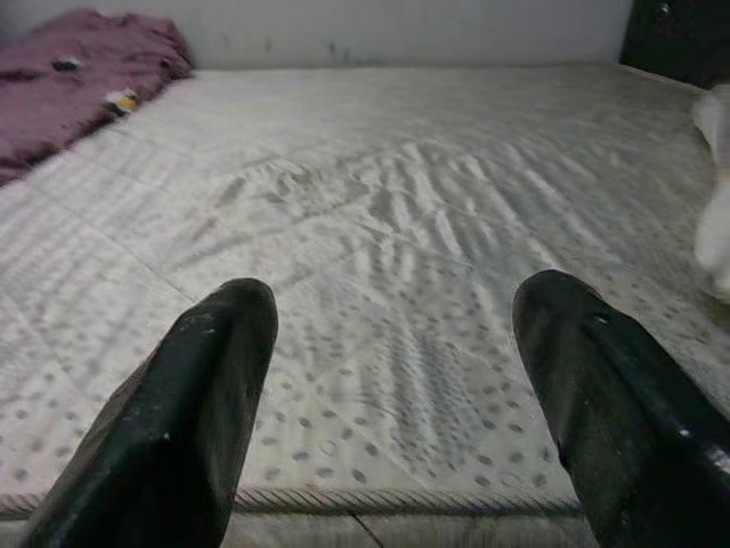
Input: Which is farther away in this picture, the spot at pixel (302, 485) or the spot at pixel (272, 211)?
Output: The spot at pixel (272, 211)
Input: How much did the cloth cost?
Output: The photo can't show that.
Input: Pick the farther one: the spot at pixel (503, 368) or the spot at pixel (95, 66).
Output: The spot at pixel (95, 66)
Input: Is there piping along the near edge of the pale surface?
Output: Yes, a corded trim runs along its near edge.
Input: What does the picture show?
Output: Two dark gripper fingers reach over a pale, spotted mattress-like surface, with a purplish cloth at the far left and a white object at the right edge.
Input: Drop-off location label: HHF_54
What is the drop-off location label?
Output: HHF_54
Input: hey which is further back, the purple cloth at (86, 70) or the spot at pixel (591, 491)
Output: The purple cloth at (86, 70)
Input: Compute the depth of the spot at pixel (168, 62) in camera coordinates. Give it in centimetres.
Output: Approximately 116 cm
